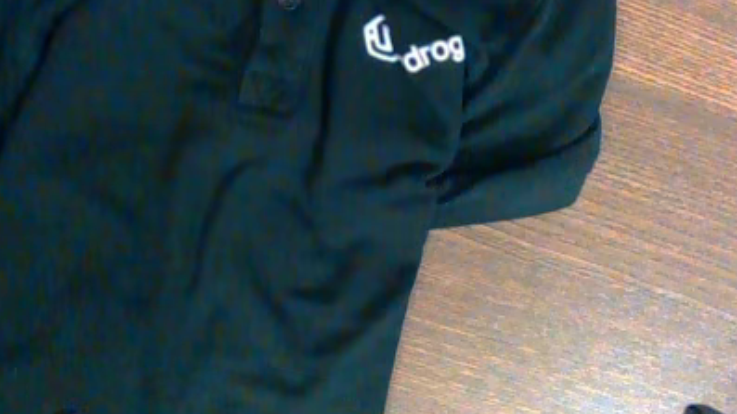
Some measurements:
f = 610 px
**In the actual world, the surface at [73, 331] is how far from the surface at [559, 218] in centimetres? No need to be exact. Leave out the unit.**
25

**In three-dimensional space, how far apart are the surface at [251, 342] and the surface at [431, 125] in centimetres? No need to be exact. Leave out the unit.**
14

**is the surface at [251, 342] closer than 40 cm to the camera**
Yes.

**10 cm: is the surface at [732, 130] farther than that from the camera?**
Yes.

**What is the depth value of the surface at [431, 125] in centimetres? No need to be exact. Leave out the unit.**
29

